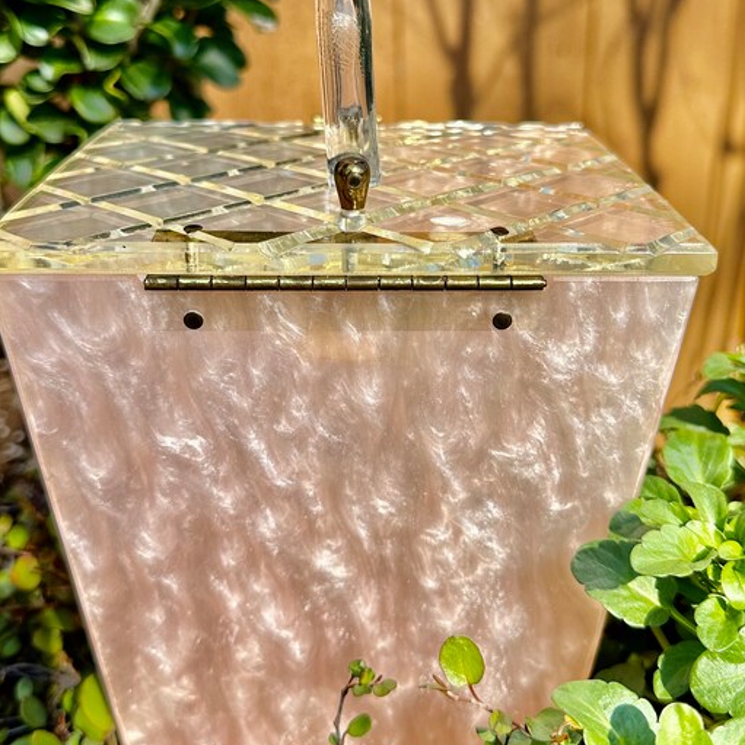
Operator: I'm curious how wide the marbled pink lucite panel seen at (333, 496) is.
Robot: 14.4 cm
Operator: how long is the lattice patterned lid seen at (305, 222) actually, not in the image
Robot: 17.0 cm
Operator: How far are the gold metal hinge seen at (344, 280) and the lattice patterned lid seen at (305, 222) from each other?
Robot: 2.4 cm
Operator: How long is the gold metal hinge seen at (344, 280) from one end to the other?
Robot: 8.9 cm
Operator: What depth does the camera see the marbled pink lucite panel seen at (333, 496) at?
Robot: 28.1 cm
